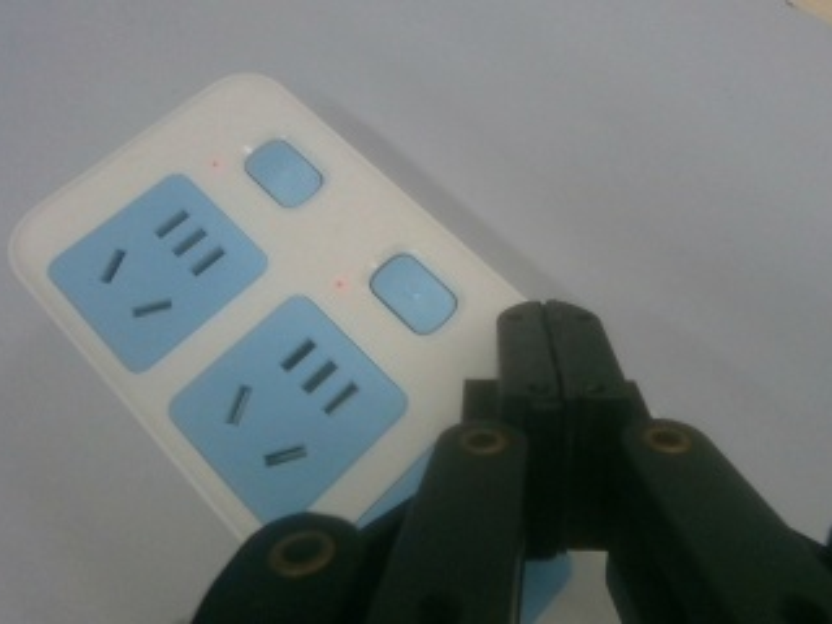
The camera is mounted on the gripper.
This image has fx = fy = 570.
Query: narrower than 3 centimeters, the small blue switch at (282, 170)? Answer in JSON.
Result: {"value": true}
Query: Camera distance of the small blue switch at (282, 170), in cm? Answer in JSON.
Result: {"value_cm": 12.7}
